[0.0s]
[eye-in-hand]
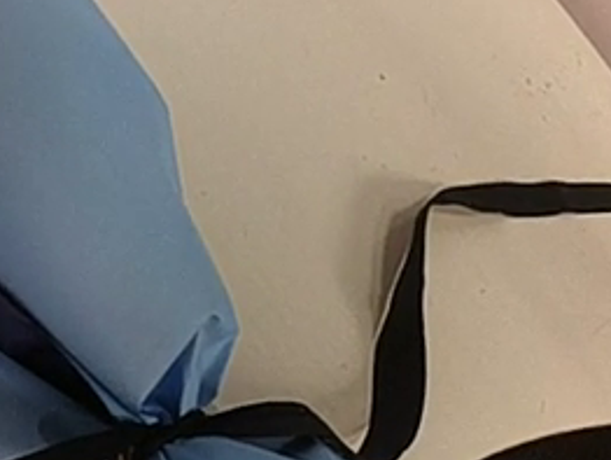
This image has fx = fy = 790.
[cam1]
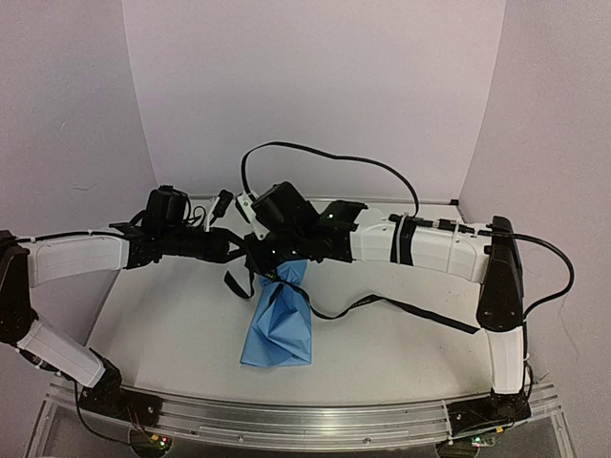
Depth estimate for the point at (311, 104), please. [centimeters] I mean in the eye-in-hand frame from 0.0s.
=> 43.3 cm
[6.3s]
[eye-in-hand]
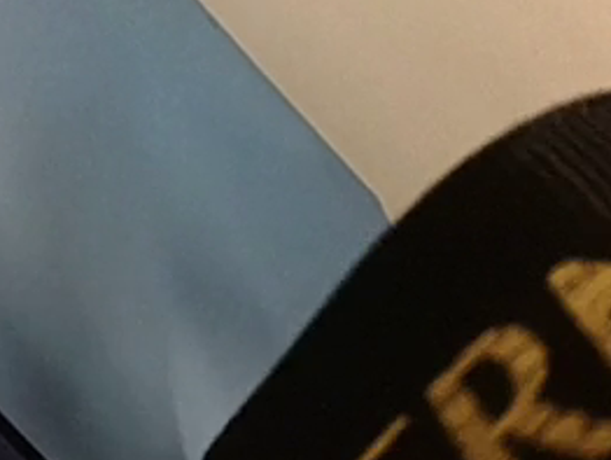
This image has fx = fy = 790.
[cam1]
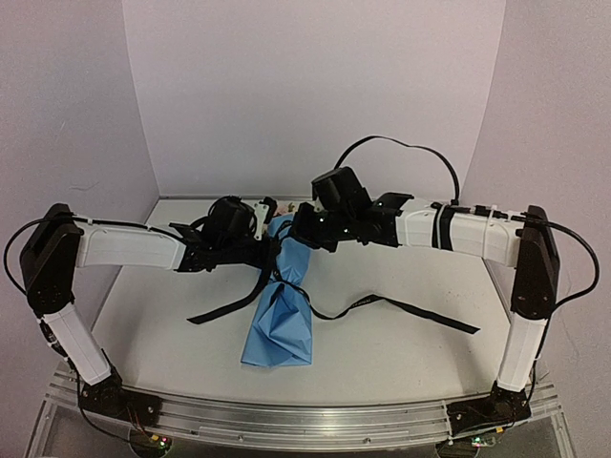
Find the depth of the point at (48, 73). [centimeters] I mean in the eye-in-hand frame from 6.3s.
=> 12.5 cm
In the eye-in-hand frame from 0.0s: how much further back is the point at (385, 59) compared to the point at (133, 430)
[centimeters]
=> 27.6 cm
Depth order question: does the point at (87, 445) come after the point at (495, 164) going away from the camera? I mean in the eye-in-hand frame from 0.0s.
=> no
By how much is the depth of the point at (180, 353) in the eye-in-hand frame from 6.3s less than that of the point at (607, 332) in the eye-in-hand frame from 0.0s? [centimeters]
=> 37.1 cm
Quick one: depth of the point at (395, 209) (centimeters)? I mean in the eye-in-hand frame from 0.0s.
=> 43.3 cm
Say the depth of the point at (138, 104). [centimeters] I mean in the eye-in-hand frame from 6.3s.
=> 13.4 cm
